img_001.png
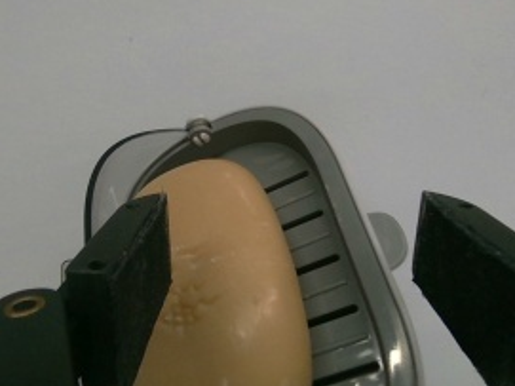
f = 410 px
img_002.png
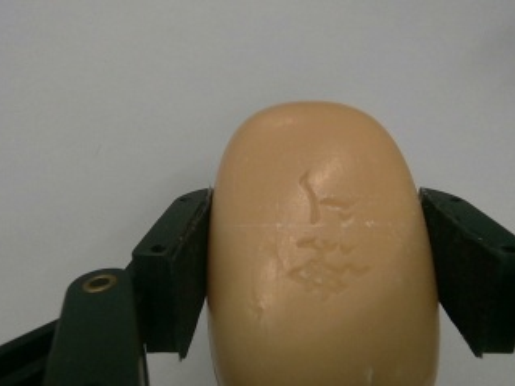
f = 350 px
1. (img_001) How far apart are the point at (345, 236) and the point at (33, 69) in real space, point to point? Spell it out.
twenty-one centimetres
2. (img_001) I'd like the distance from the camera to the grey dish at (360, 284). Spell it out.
twelve centimetres
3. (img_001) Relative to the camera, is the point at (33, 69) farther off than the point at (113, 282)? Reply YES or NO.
YES
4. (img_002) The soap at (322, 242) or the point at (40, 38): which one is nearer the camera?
the soap at (322, 242)
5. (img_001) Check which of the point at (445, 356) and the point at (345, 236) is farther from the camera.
the point at (445, 356)
